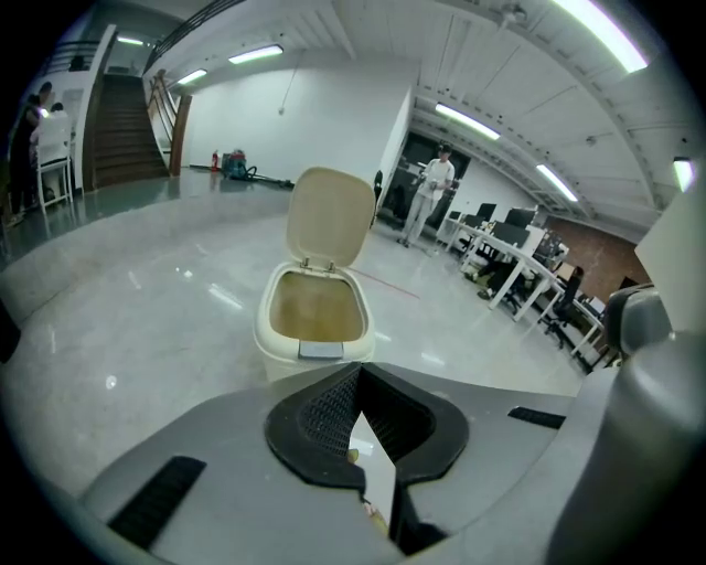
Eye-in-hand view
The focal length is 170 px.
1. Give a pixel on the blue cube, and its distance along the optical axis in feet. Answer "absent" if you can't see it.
absent
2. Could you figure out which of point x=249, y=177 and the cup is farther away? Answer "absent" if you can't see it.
absent
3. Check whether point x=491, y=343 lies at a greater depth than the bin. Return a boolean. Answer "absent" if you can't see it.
True
